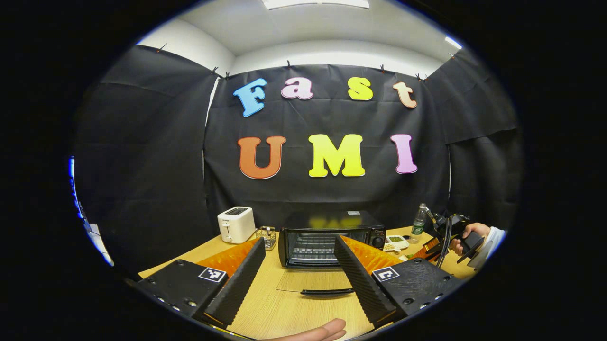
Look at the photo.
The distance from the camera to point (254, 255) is 10.8 cm.
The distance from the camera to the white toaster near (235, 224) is 56.1 cm.
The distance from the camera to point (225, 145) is 87.5 cm.
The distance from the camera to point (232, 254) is 9.7 cm.
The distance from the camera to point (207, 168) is 86.3 cm.
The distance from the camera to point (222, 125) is 86.9 cm.
